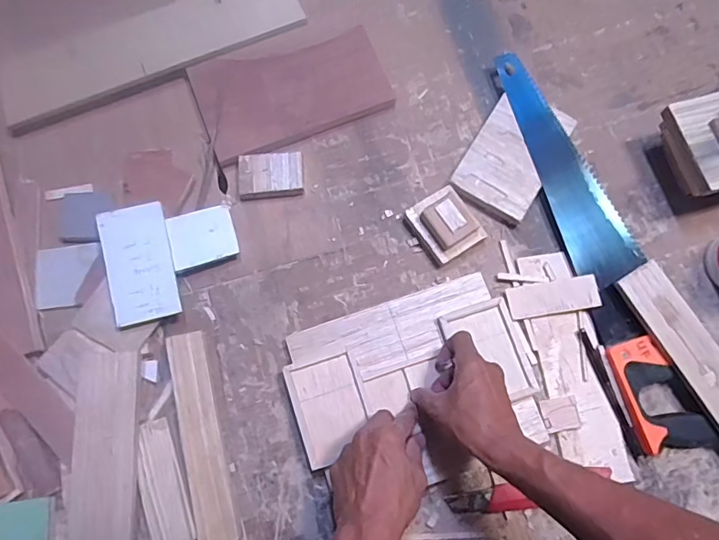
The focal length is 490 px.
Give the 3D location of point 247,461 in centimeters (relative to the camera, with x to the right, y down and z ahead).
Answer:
(-12.5, 21.3, 54.9)

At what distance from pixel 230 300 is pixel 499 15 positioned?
53.4cm

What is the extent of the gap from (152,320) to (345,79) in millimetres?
386

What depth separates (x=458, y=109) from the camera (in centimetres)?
65.5

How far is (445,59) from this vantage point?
67.0 cm

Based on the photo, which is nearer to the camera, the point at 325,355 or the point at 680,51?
the point at 325,355

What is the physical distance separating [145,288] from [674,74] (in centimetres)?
73.2

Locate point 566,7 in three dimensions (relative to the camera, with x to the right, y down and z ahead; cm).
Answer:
(28.9, -36.7, 68.8)

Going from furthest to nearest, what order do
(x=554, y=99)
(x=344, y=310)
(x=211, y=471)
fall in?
1. (x=554, y=99)
2. (x=344, y=310)
3. (x=211, y=471)

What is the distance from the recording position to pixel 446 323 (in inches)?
22.18

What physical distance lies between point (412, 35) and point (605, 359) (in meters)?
0.489

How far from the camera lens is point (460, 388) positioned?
46.8 centimetres

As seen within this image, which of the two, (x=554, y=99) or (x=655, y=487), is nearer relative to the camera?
(x=655, y=487)

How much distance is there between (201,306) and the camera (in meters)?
0.591

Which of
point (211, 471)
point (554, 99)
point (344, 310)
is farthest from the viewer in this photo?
point (554, 99)

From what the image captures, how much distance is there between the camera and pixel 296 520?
1.754 ft

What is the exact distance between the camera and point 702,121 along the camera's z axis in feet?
1.885

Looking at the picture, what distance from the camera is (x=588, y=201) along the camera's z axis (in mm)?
603

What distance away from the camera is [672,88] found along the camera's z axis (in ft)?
2.157

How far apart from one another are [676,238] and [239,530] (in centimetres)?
61.7

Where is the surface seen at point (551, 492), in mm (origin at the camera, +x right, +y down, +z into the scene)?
(146, 168, 372)

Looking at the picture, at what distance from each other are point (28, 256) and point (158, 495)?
0.315m

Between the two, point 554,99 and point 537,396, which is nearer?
point 537,396
